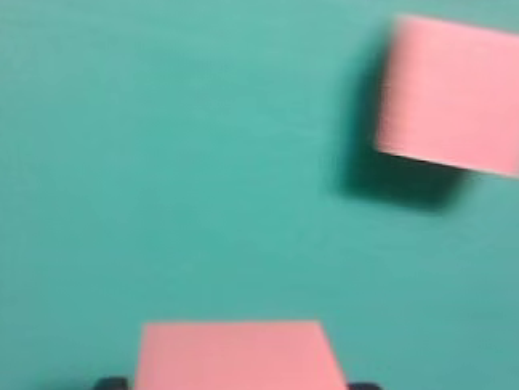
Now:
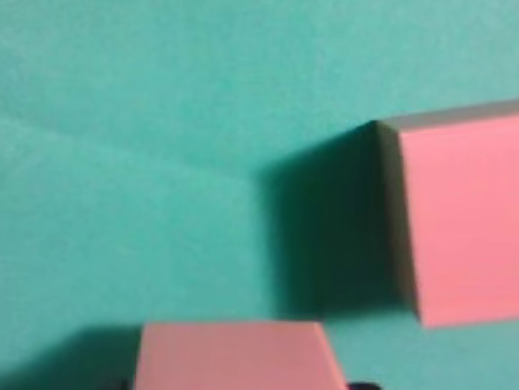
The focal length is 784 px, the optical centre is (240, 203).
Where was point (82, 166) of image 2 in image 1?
out of view
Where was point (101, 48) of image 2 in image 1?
out of view
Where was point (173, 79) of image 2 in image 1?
out of view
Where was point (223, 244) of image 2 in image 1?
out of view
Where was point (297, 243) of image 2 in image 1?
out of view
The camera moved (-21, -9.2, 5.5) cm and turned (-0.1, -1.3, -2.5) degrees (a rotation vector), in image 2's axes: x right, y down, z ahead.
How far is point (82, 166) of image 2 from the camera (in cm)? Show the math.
Match in image 1: out of view, so can't triangulate
Depth ≈ 14.5 cm
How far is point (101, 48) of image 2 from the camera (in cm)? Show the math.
Match in image 1: out of view, so can't triangulate
Depth ≈ 14.0 cm
